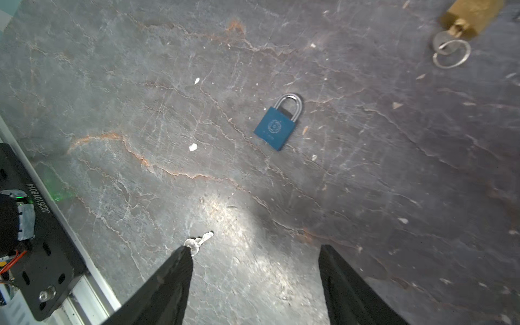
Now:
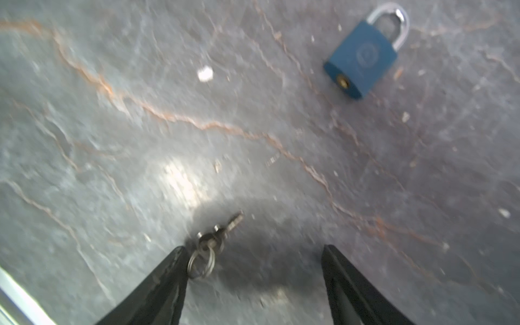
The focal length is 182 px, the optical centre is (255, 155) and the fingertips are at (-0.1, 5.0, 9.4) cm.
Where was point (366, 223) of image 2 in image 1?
[296, 232]
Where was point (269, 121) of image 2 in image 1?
[229, 170]
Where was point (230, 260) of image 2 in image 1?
[212, 261]
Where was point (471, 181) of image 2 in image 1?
[370, 197]
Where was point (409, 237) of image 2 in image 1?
[330, 242]
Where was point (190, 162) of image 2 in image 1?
[187, 199]
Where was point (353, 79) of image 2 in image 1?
[268, 141]
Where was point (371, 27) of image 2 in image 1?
[275, 110]
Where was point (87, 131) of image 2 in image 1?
[136, 186]
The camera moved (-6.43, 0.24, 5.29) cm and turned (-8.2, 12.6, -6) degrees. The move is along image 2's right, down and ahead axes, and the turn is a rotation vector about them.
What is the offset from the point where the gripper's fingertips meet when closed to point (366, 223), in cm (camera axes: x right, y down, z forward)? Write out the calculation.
In image 1: (296, 232)
Lens distortion: small
Without the rotation = (296, 232) rotated by (8.2, -12.6, 6) degrees = (248, 203)
Shift in x = 248 - 366 = -118 px
Pixels from centre = 248 - 255 = -7 px
Depth = (focal length × move right - pixels from centre × move ahead) / shift = (182 × (-6.43) - (-7) × 5.29) / (-118) = (-1170.26 - (-37.03)) / (-118) = -1133.23 / (-118) = 9.6 cm
Right of the camera ≈ 5.8 cm
Down from the camera ≈ 3.3 cm
From the fingertips = (right, down, depth) - fingertips = (5.8, 3.3, 9.6) - (-0.1, 5.0, 9.4) = (5.9, -1.7, 0.2) cm
Between the fingers? no
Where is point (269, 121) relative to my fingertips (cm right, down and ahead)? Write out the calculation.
In image 1: (229, 170)
Lens distortion: small
Without the rotation = (229, 170) rotated by (8.2, -12.6, 6) degrees = (186, 139)
Shift in x = 186 - 269 = -83 px
Pixels from centre = 186 - 255 = -69 px
Depth = (focal length × move right - pixels from centre × move ahead) / shift = (182 × (-6.43) - (-69) × 5.29) / (-83) = (-1170.26 - (-365.01)) / (-83) = -805.25 / (-83) = 9.7 cm
Right of the camera = (x - centre x) × depth / focal length = (269 - 255) × 9.7 / 182 = 0.7 cm
Down from the camera = (y - centre y) × depth / focal length = (121 - 155) × 9.7 / 182 = -1.8 cm
From the fingertips = (right, down, depth) - fingertips = (0.7, -1.8, 9.7) - (-0.1, 5.0, 9.4) = (0.8, -6.8, 0.3) cm
Between the fingers? no
